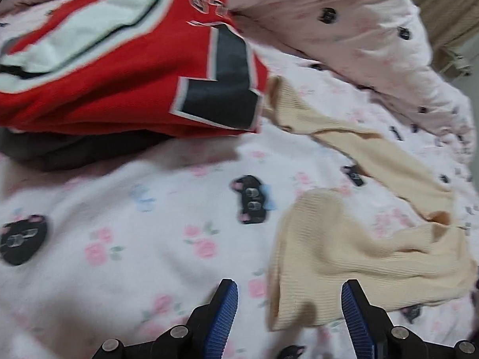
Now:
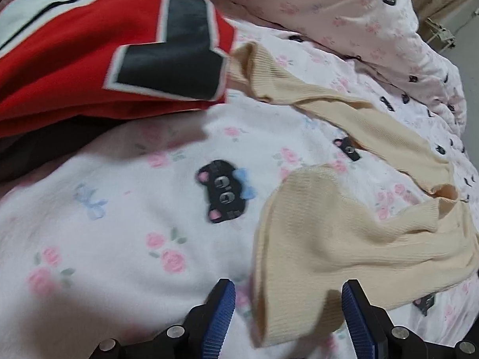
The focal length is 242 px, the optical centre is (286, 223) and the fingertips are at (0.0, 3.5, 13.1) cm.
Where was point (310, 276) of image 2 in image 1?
[315, 276]
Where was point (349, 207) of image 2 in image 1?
[350, 225]
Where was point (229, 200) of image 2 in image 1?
[255, 208]
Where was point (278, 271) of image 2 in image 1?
[290, 269]
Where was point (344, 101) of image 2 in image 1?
[355, 132]
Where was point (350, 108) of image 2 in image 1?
[360, 139]
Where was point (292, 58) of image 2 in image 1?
[312, 88]
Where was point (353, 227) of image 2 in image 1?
[352, 241]
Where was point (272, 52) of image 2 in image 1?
[296, 84]
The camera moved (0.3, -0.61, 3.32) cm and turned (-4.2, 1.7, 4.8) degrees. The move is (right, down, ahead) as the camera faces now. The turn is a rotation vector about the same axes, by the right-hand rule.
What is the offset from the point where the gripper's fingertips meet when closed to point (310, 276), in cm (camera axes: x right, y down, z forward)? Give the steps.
Match in image 1: (315, 276)
Lens distortion: small
With the camera's turn undone = (315, 276) rotated by (4.2, -1.7, -4.8) degrees = (311, 255)
Parallax in y = 255 - 276 = -21 px
Pixels from centre = 255 - 223 = 32 px
Depth = (focal length * move down - pixels from centre * move ahead) / parallax = (242 * (-0.61) - 32 * 3.32) / (-21) = (-147.62 - 106.24) / (-21) = -253.86 / (-21) = 12.1 cm
Right of the camera = (x - centre x) * depth / focal length = (310 - 286) * 12.1 / 242 = 1.2 cm
Down from the camera = (y - centre y) * depth / focal length = (276 - 223) * 12.1 / 242 = 2.6 cm
From the fingertips = (right, down, depth) - fingertips = (1.2, 2.6, 12.1) - (0.0, 3.5, 13.1) = (1.2, -0.9, -1.0) cm
Between the fingers? maybe
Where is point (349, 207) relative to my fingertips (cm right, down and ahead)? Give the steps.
Match in image 1: (350, 225)
Lens distortion: small
With the camera's turn undone = (350, 225) rotated by (4.2, -1.7, -4.8) degrees = (342, 202)
Parallax in x = 342 - 349 = -7 px, too small to triangulate
Depth by eye ≈ 15.5 cm
Right of the camera = (x - centre x) * depth / focal length = (349 - 286) * 15.5 / 242 = 4.0 cm
Down from the camera = (y - centre y) * depth / focal length = (207 - 223) * 15.5 / 242 = -1.0 cm
From the fingertips = (right, down, depth) - fingertips = (4.0, -1.0, 15.5) - (0.0, 3.5, 13.1) = (4.0, -4.5, 2.4) cm
Between the fingers? no
